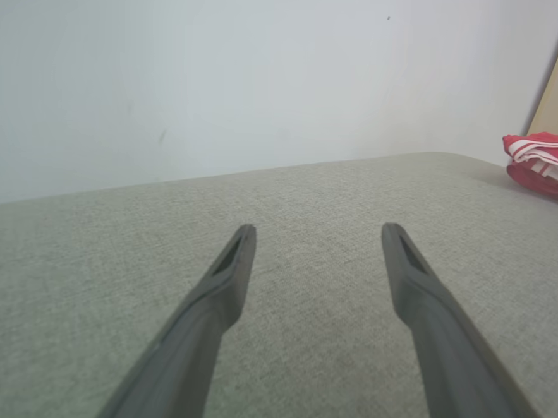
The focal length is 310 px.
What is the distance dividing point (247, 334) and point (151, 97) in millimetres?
364

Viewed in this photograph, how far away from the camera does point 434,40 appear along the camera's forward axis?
23.89 inches

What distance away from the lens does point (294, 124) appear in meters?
0.523

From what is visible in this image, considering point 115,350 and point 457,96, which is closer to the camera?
point 115,350

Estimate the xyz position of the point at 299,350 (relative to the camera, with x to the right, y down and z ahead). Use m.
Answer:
(0.007, 0.051, 0.108)

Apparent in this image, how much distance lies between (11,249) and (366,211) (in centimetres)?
19.5

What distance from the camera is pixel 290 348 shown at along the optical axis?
108 mm

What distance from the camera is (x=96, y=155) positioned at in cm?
38.9

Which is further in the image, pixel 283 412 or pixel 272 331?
pixel 272 331

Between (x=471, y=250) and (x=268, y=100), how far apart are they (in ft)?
1.260

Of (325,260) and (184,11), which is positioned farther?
(184,11)

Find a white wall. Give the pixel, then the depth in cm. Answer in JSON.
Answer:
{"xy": [163, 79], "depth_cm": 39.5}

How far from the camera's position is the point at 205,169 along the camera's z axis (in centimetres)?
47.1

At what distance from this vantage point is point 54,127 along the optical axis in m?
0.356

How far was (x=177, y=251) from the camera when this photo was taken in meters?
0.156

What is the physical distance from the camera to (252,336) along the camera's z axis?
0.367 ft

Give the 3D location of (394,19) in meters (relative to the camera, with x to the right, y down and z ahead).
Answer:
(0.207, -0.343, 0.540)

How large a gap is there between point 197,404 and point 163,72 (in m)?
0.404
